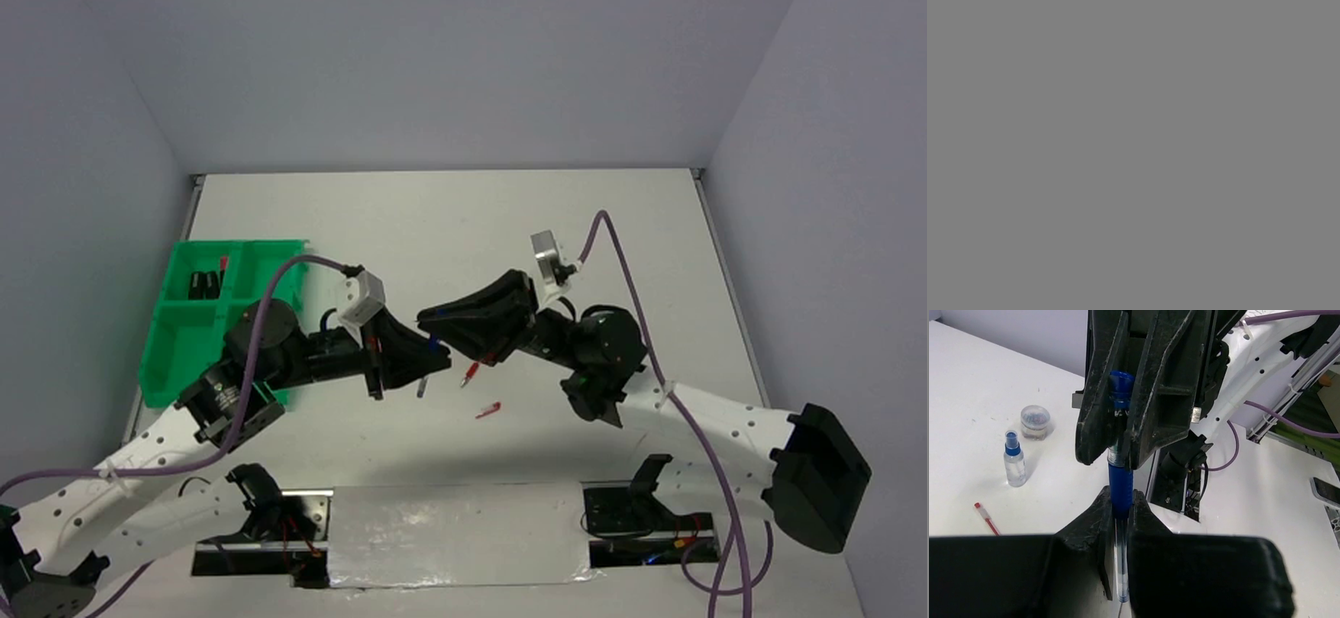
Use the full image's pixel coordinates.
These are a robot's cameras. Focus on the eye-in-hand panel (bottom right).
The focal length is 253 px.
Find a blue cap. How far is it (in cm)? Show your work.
Position in the image: (1012, 447)
Endpoints: (1012, 430), (1012, 456)
Size in pixels = 456 − 430 = 26 px
Actual size ≈ 4.2 cm
Distance = focal length × actual size / size in pixels = 253 × 4.2 / 26 = 40.9 cm
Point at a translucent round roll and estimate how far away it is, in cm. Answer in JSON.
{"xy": [1034, 421], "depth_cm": 52.0}
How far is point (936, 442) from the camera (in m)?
0.479
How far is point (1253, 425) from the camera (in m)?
0.792
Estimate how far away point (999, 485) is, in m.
0.463
